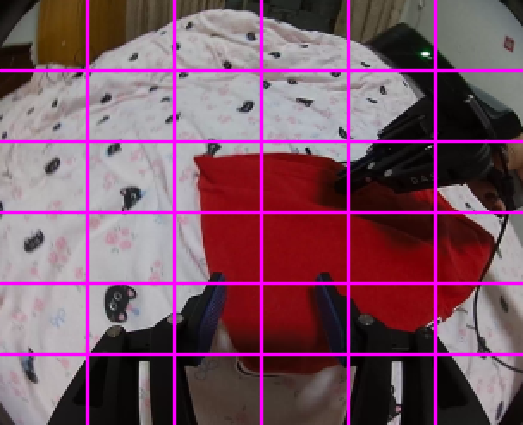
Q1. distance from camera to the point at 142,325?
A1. 11.4 centimeters

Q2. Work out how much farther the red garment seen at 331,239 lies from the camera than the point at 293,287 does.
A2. 2.6 centimeters

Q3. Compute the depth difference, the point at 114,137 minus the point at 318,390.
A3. 16.4 centimeters

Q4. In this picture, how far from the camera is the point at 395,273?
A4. 14.3 centimeters

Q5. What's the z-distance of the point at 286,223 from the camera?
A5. 16.6 centimeters

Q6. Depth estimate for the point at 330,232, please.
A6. 16.1 centimeters

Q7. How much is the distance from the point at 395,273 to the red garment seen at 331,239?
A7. 6.3 centimeters

